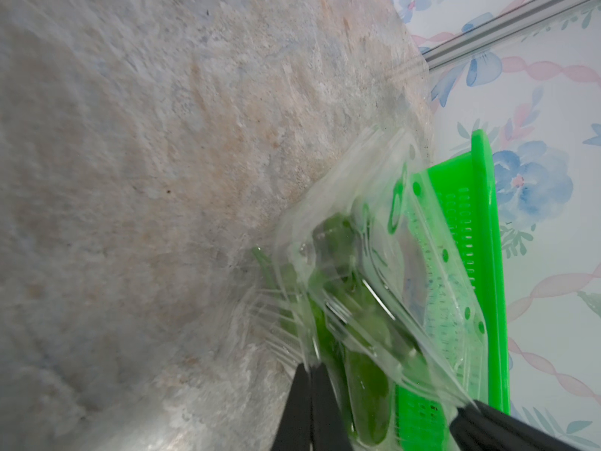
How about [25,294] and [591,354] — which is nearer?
[25,294]

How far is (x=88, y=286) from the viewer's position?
0.291 feet

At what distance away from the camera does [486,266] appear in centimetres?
21.3

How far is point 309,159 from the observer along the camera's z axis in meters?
0.188

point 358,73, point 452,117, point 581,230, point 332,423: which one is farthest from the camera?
point 452,117

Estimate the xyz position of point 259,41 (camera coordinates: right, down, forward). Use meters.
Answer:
(-0.024, -0.106, 0.158)

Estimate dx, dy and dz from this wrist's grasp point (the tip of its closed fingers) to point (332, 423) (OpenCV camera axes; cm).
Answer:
(0.4, -0.4, -3.0)

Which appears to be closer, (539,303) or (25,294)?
(25,294)

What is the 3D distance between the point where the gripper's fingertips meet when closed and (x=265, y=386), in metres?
0.063

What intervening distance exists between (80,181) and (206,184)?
46 millimetres

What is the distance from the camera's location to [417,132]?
420mm

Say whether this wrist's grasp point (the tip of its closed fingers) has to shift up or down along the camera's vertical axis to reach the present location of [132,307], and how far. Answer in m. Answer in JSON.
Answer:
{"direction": "up", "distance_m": 0.023}

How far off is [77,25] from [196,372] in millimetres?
132

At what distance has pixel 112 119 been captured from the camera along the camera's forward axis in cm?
9.8

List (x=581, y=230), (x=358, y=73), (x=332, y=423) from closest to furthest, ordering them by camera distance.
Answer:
(x=332, y=423) < (x=358, y=73) < (x=581, y=230)

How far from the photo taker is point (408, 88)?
0.401 meters

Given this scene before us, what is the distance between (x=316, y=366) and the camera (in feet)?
0.292

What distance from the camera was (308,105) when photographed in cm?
19.1

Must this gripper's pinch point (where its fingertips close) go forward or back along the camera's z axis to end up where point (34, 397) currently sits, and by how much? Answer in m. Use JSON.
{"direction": "back", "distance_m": 0.017}

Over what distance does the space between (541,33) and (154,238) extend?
0.696m

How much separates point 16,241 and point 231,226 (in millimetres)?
74

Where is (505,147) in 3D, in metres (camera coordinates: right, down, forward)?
(0.416, -0.147, 0.493)

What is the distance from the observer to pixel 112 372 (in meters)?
0.092

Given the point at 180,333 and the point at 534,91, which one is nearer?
the point at 180,333

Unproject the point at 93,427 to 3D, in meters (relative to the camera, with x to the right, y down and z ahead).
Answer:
(-0.069, 0.064, 0.087)

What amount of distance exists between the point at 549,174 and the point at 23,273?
67.5cm
